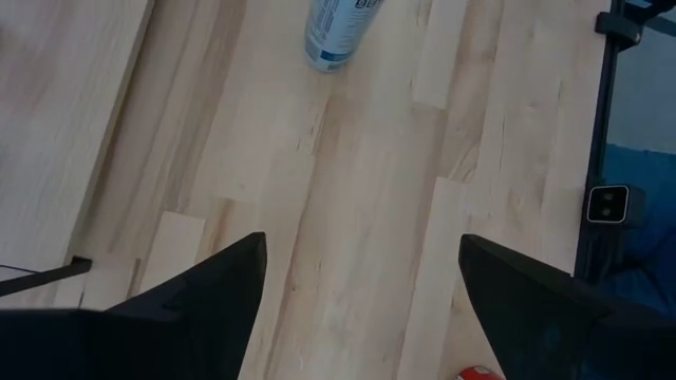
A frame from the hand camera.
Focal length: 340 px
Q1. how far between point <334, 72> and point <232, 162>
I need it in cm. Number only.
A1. 14.9

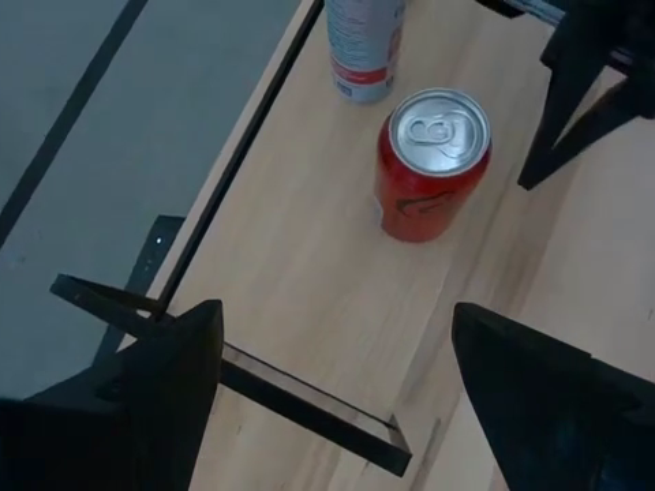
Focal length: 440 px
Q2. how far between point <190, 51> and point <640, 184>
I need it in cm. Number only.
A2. 146.8

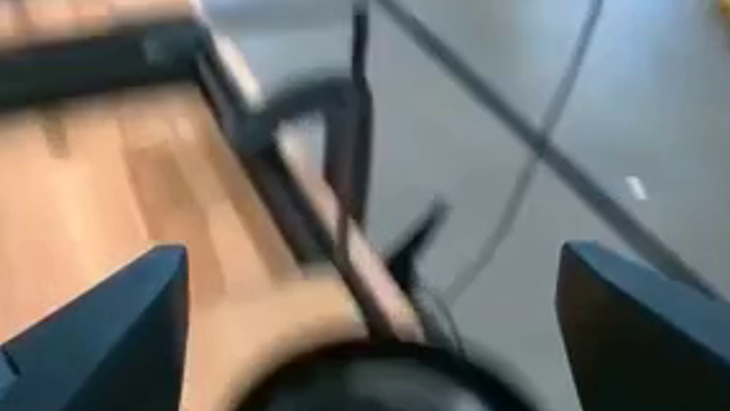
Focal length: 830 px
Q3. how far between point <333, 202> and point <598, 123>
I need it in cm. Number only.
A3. 179.7

